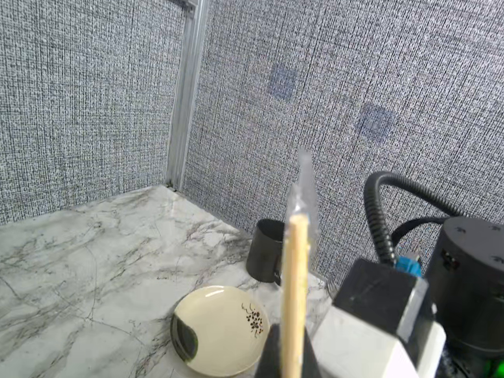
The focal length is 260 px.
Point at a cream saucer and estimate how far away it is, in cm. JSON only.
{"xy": [222, 327], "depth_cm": 40.6}
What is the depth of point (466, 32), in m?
0.46
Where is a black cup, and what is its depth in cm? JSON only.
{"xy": [265, 250], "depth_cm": 49.9}
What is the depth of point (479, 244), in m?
0.15
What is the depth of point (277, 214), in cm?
69.2
